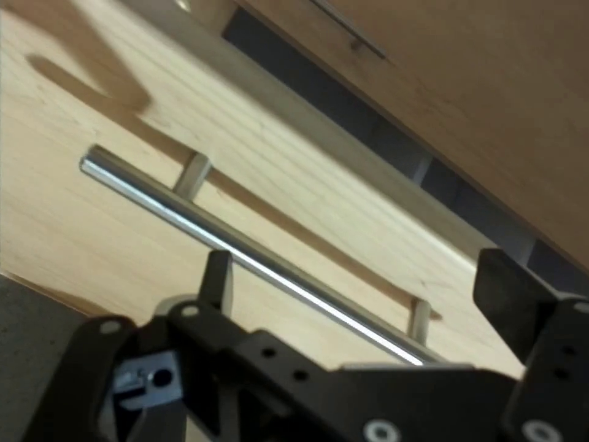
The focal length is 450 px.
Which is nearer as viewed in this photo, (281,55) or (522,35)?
(281,55)

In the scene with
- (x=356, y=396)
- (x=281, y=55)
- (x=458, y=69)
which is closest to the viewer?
(x=356, y=396)

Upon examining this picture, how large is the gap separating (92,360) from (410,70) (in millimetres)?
628

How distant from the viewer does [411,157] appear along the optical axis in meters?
0.629

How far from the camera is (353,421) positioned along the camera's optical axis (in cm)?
7.2

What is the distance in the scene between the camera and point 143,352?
0.108 m

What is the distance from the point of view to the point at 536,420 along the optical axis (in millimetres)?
74

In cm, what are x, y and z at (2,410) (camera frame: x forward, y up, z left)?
(65.1, -28.4, 43.7)

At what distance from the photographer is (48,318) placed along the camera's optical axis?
2.261 ft

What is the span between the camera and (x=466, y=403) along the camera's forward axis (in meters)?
0.089

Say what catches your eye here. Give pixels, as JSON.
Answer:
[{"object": "silver bar handle", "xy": [269, 267]}]

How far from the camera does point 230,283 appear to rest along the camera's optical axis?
137 millimetres

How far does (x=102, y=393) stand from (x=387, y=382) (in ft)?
0.185

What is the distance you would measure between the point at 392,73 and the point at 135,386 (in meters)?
0.595

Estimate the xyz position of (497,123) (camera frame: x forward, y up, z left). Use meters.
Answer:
(0.695, 0.148, -0.306)

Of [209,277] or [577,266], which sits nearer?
[209,277]

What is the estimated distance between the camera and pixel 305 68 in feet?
1.876

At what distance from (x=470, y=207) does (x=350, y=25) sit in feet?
1.002
